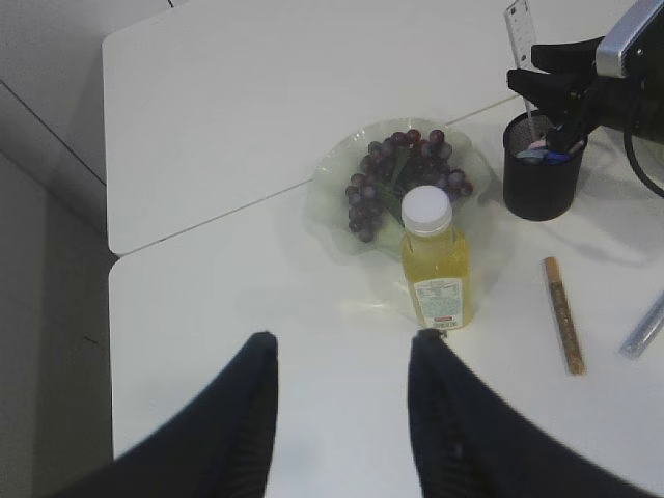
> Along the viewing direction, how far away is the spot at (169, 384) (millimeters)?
about 614 mm
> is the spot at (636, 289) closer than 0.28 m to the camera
no
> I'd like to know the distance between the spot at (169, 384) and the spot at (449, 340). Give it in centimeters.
about 33.4 cm
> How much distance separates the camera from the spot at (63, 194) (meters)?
about 1.397 m
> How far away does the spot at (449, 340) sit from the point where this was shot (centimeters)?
about 55.7 cm
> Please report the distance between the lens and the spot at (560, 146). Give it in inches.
about 19.6 in
